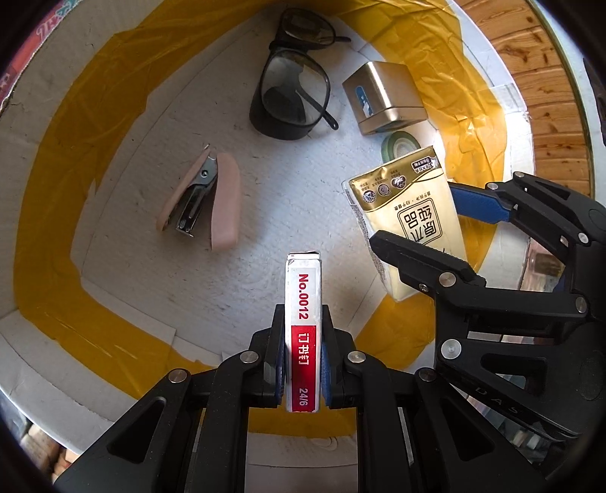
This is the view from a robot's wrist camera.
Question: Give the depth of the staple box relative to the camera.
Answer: 8.8 cm

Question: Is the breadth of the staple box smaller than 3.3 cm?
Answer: yes

